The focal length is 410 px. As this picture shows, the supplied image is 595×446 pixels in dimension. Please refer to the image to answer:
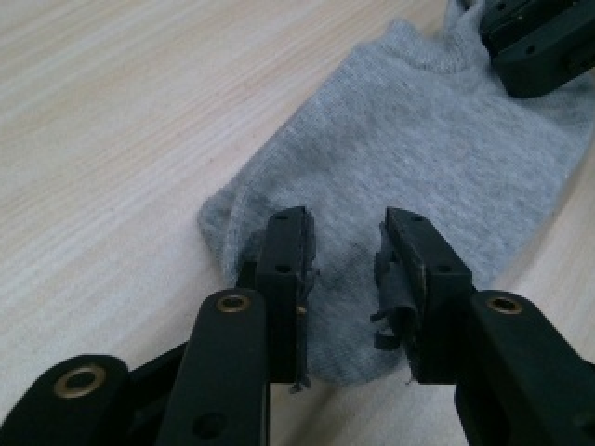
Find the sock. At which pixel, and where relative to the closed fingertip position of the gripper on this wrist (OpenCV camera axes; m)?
(421,140), offset (0.029, -0.036, 0.026)

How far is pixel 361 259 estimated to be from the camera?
0.102m

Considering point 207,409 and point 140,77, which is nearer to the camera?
point 207,409

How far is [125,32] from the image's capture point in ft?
0.515

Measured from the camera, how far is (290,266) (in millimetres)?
74

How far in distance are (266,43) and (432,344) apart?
0.446 feet

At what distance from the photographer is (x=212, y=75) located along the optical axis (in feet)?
0.499

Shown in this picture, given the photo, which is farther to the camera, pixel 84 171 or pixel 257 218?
pixel 84 171

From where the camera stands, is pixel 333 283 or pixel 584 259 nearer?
pixel 333 283

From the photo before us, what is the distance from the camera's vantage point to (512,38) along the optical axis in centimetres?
15.1

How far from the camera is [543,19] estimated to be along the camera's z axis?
0.146m

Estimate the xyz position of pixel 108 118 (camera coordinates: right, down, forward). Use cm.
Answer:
(-6.4, -3.6, 13.9)

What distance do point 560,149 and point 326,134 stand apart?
0.303 ft

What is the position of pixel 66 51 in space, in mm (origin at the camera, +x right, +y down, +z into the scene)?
(-84, -63, 150)

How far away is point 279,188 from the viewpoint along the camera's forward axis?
104 mm

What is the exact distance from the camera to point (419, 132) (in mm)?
143

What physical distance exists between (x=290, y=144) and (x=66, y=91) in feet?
0.279

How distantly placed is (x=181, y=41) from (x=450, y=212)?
0.120m
